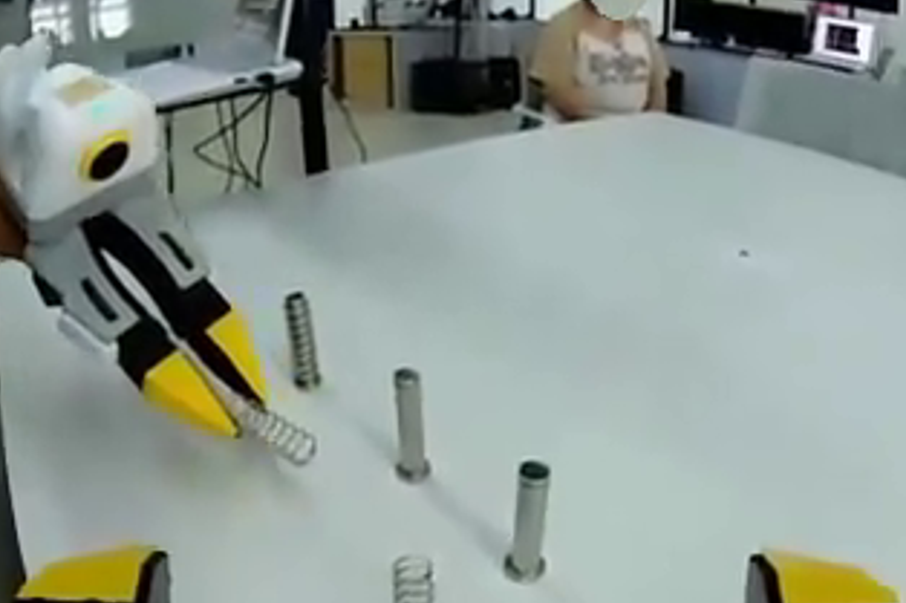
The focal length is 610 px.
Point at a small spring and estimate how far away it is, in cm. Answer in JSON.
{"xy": [284, 437], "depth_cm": 27.3}
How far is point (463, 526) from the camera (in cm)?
25.7
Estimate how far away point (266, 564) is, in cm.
23.6
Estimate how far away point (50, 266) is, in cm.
24.2
